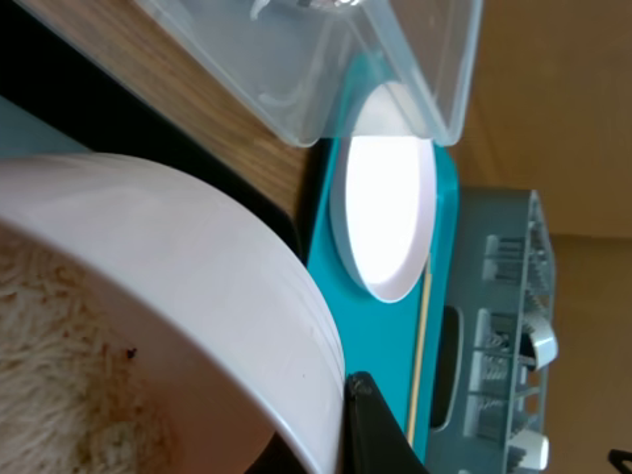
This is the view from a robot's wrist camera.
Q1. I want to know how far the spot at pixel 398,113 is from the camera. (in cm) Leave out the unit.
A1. 19.9

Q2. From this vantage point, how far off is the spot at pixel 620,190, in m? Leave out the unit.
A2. 0.791

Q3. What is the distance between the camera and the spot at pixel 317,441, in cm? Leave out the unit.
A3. 6.3

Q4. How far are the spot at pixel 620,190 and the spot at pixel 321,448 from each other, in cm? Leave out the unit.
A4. 94.6

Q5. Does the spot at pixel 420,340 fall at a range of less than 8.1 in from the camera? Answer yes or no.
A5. no

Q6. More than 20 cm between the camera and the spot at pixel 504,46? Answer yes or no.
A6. yes

